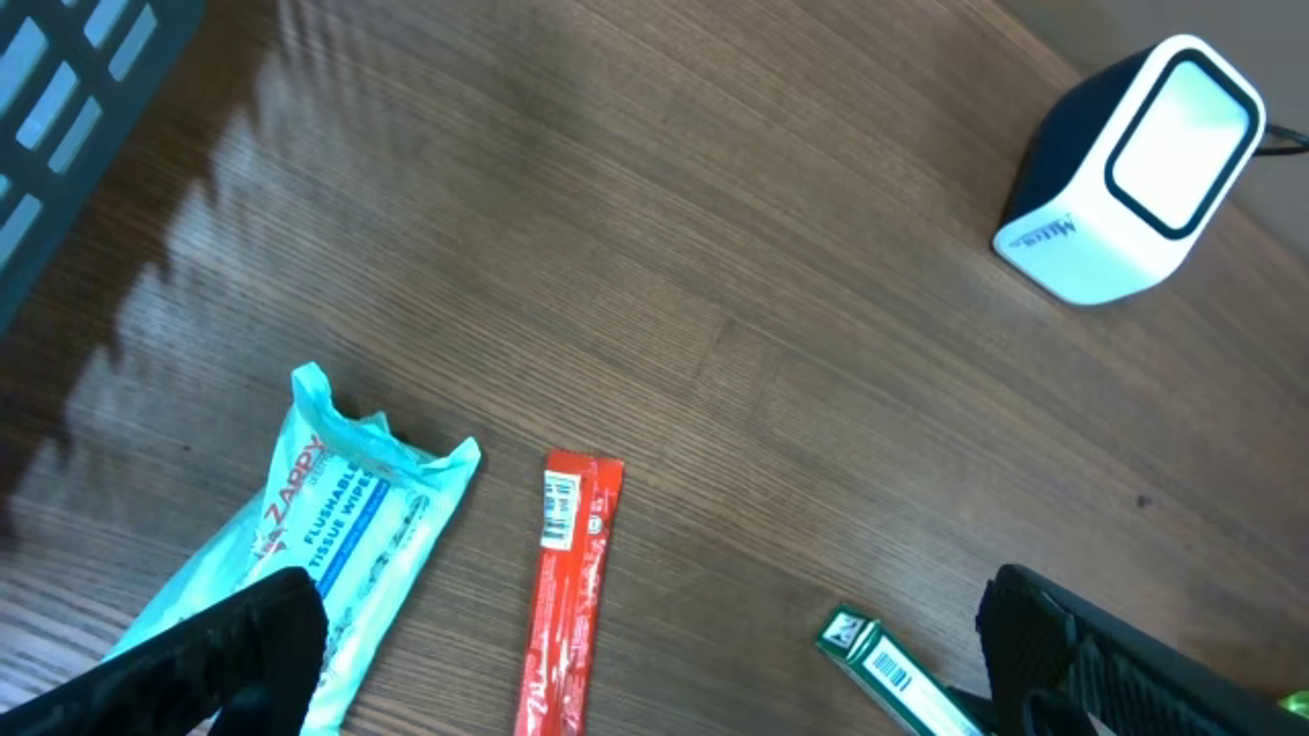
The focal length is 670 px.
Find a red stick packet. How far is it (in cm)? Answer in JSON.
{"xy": [583, 479], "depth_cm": 29.6}
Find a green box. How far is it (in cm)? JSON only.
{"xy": [855, 642], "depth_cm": 32.3}
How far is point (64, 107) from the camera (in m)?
0.195
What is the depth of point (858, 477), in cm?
35.4
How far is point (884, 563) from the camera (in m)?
0.354
